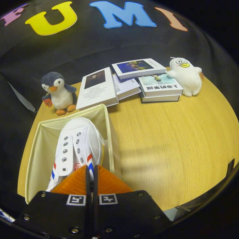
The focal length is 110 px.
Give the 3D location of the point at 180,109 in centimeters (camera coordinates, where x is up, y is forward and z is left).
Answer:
(4.9, 40.0, -25.9)

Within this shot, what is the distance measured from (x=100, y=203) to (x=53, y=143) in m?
0.277

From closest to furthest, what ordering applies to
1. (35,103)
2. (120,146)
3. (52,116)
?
(120,146) → (52,116) → (35,103)

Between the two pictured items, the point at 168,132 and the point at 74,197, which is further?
the point at 168,132

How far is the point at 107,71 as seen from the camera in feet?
1.643

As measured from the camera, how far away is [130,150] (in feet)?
1.095

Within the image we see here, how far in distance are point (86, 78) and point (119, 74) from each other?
0.193m

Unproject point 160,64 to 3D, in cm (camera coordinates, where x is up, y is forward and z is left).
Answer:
(46.2, 67.6, -34.0)

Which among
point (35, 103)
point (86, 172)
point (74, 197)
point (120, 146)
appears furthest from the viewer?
point (35, 103)

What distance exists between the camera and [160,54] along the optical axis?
1.973 feet

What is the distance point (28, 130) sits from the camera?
0.691 m

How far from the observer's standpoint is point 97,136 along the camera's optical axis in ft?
0.534

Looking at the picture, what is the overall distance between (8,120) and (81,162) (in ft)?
2.843

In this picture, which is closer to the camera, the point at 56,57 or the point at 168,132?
the point at 168,132

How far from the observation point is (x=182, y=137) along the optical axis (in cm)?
33.0

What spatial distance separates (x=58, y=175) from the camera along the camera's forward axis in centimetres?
11.0

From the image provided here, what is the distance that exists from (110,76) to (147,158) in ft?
1.328

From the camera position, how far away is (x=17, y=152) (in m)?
0.531

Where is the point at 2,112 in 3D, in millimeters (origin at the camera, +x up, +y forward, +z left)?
(76, 456, 849)

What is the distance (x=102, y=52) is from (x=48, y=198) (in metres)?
0.784

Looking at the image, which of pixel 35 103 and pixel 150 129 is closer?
pixel 150 129

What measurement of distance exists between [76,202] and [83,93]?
45.9 cm

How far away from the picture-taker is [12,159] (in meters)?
0.465
